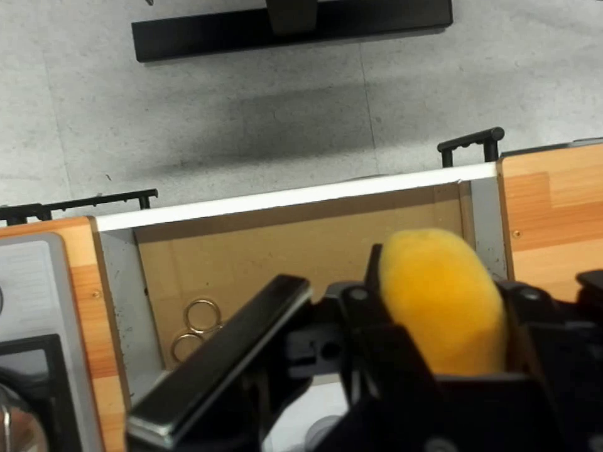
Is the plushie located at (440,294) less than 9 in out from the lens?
yes
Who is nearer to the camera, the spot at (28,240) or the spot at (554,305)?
spot at (554,305)
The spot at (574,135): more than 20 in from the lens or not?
yes
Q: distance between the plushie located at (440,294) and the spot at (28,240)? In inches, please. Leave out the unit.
12.9
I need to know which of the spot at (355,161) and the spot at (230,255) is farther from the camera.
spot at (355,161)
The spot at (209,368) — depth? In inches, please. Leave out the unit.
3.8
